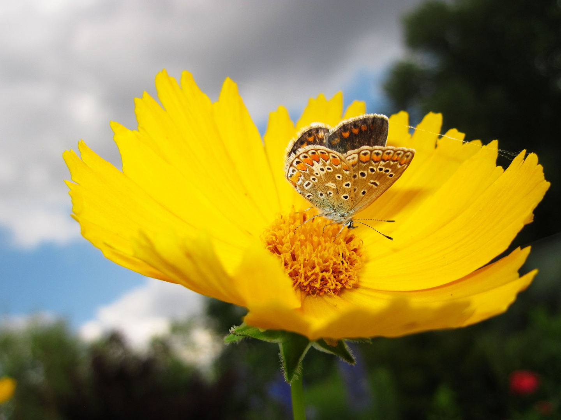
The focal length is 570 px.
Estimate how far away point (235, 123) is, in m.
0.10
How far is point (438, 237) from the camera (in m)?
0.09
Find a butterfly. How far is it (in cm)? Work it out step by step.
Location: (345, 165)
Opposite edges: (289, 181), (413, 149)
Span in the image = √((413 - 289)² + (181 - 149)²) = 128 px
Physical span ≈ 2.0 cm
Distance = focal length × physical span / span in the image = 570 × 2.0 / 128 = 8.9 cm
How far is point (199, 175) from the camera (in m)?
0.09
